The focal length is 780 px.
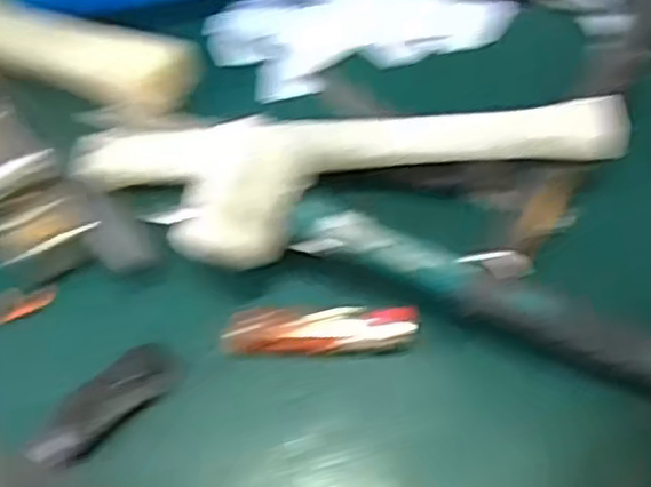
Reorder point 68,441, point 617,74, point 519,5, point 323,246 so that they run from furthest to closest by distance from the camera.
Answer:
point 519,5 > point 617,74 > point 323,246 > point 68,441

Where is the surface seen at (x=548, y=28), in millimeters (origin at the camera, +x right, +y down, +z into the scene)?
(150, -145, 529)

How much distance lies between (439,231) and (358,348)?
0.087 metres

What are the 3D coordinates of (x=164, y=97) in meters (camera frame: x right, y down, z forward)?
(-0.104, -0.094, 0.509)

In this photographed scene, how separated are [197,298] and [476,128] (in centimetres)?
18.5

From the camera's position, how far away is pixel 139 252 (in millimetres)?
432

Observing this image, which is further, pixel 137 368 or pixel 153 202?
pixel 153 202

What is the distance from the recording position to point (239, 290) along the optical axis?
42.8 centimetres

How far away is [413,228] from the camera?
0.441 m

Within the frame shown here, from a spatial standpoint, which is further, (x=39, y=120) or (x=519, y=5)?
(x=519, y=5)

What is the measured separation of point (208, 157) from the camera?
42.5cm

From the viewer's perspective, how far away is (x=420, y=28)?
545mm

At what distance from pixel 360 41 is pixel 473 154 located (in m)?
0.143

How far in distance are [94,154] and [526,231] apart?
0.252 m

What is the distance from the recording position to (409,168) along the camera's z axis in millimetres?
450

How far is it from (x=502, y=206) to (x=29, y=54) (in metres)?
0.311

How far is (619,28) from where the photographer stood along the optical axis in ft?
1.693

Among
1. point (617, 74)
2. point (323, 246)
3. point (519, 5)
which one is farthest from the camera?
point (519, 5)

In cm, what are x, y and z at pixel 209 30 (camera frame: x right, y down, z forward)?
(-8.2, -15.1, 56.2)

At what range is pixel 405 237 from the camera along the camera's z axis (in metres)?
0.438

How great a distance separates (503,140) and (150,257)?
0.209 meters

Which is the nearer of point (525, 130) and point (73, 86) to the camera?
point (525, 130)

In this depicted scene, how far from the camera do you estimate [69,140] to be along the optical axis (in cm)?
48.9
